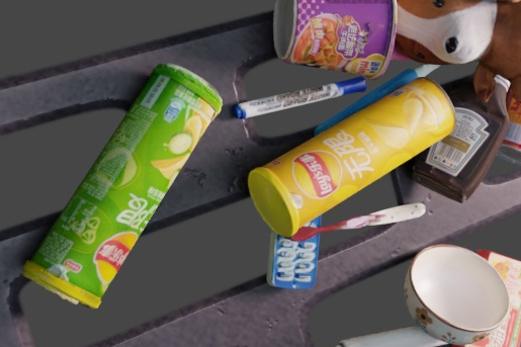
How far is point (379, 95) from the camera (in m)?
0.977
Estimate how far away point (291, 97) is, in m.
0.926
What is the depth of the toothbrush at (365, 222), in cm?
95.0
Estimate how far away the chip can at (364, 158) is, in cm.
91.4
